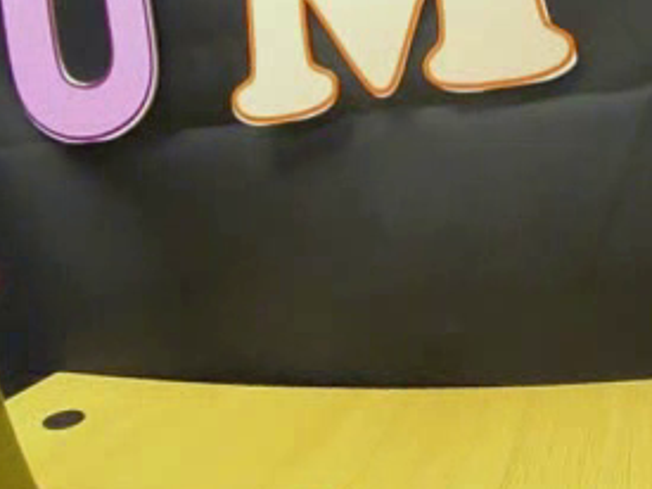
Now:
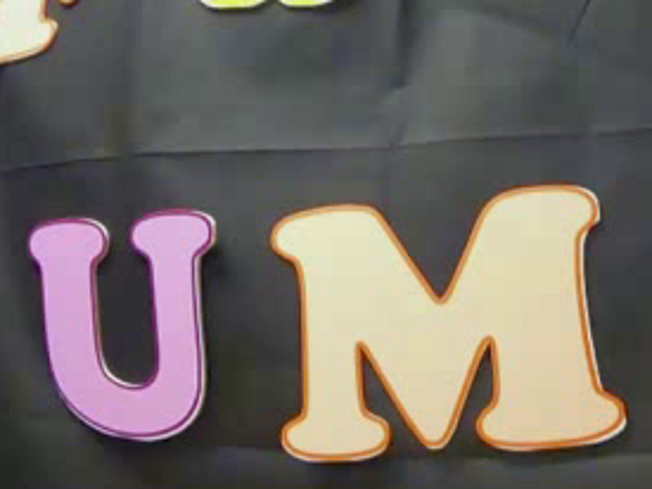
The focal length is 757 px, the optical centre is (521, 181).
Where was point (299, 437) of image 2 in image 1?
[249, 101]
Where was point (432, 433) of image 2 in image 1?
[380, 80]
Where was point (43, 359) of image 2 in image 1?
[7, 80]
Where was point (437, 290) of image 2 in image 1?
out of view
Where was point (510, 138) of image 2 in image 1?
out of view
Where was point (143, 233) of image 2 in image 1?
out of view
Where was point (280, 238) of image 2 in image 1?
out of view
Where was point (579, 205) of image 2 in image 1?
out of view
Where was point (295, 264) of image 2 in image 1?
out of view
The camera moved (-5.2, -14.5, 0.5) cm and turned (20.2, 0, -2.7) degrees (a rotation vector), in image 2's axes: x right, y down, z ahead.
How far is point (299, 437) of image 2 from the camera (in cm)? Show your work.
In image 1: (249, 101)
Lens distortion: too large to triangulate
Estimated depth ≈ 74.6 cm
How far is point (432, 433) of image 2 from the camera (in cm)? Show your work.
In image 1: (380, 80)
Lens distortion: too large to triangulate
Estimated depth ≈ 73.9 cm
